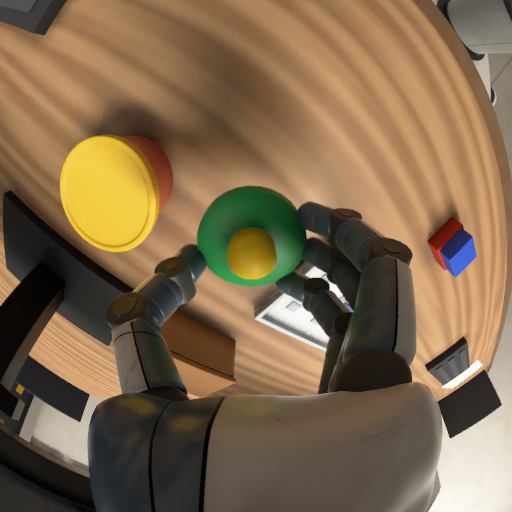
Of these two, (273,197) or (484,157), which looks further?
(484,157)

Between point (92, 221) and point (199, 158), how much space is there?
116 millimetres

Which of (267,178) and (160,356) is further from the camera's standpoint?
(267,178)

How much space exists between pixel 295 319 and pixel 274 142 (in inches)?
9.14

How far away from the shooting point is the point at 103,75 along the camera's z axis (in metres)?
0.132

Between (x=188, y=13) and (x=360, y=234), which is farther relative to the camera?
(x=188, y=13)

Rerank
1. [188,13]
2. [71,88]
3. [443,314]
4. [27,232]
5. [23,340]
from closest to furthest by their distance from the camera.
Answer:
[188,13] < [71,88] < [23,340] < [27,232] < [443,314]

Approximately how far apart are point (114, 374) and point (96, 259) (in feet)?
1.372

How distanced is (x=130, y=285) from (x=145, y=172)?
0.200m

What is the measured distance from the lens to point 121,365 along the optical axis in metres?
0.062

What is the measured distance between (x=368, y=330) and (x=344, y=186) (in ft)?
0.643

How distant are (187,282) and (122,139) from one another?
0.389ft

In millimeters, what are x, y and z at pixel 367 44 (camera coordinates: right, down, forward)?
(106, -202, 123)

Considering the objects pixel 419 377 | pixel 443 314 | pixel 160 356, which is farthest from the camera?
pixel 419 377

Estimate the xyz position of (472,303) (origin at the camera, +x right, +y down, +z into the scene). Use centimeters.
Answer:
(50.6, 11.1, 33.4)

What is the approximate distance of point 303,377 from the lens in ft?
1.417

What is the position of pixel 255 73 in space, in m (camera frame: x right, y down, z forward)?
(0.000, -0.160, 0.149)

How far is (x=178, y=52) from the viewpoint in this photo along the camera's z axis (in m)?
0.132

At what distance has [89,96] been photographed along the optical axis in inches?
5.59

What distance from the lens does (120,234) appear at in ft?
0.550

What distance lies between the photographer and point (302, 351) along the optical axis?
368 mm

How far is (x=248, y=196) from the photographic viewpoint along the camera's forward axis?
109 millimetres

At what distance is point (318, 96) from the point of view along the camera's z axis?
0.524 ft
